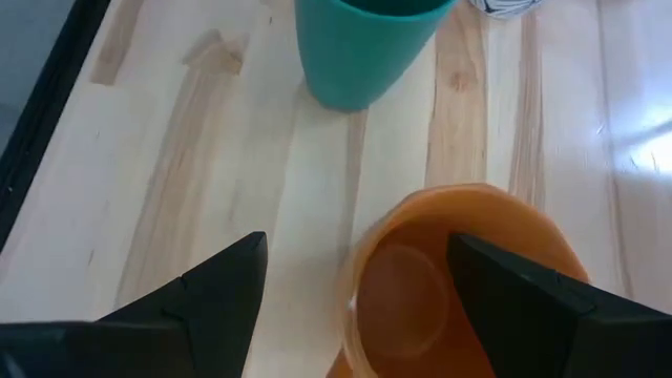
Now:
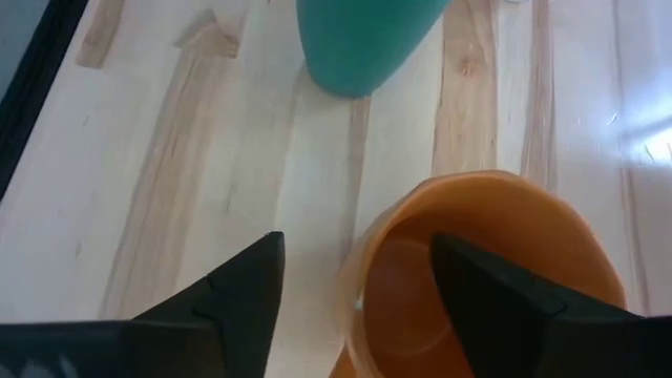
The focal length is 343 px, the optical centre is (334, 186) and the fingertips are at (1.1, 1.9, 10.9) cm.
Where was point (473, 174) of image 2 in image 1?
[455, 187]
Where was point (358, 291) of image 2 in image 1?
[351, 293]
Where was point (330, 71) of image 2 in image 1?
[328, 88]
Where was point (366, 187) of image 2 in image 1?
[363, 197]
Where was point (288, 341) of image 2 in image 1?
[288, 343]
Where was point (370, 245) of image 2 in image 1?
[364, 251]
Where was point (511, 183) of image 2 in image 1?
[491, 194]
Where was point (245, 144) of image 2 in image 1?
[248, 157]
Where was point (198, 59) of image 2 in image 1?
[204, 76]
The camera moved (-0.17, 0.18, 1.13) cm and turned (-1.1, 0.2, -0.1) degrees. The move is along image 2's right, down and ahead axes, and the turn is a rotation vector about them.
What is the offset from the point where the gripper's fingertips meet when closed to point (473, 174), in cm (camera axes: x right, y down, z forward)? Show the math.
Match in image 1: (455, 187)
Lens distortion: small
Without the rotation = (455, 187) rotated by (1.1, -0.2, 0.1) degrees = (454, 181)
Shift in x = 454 - 473 = -19 px
Pixels from centre = 454 - 334 = 120 px
Depth = (focal length * move right - pixels from centre * move ahead) / shift = (343 * (-0.17) - 120 * 1.13) / (-19) = (-58.31 - 135.6) / (-19) = -193.91 / (-19) = 10.2 cm
Right of the camera = (x - centre x) * depth / focal length = (473 - 334) * 10.2 / 343 = 4.1 cm
Down from the camera = (y - centre y) * depth / focal length = (174 - 186) * 10.2 / 343 = -0.4 cm
From the fingertips = (right, down, depth) - fingertips = (4.1, -0.4, 10.2) - (1.1, 1.9, 10.9) = (3.0, -2.3, -0.7) cm
Between the fingers? no
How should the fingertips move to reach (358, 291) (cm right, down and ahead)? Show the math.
Match in image 1: (351, 293)
Lens distortion: small
Without the rotation = (351, 293) rotated by (1.1, -0.2, 0.1) degrees = (350, 286)
Shift in x = 350 - 358 = -8 px, too small to triangulate
Estimated depth ~ 9.6 cm
Right of the camera = (x - centre x) * depth / focal length = (358 - 334) * 9.6 / 343 = 0.7 cm
Down from the camera = (y - centre y) * depth / focal length = (291 - 186) * 9.6 / 343 = 2.9 cm
From the fingertips = (right, down, depth) - fingertips = (0.7, 2.9, 9.6) - (1.1, 1.9, 10.9) = (-0.4, 1.0, -1.3) cm
Between the fingers? yes
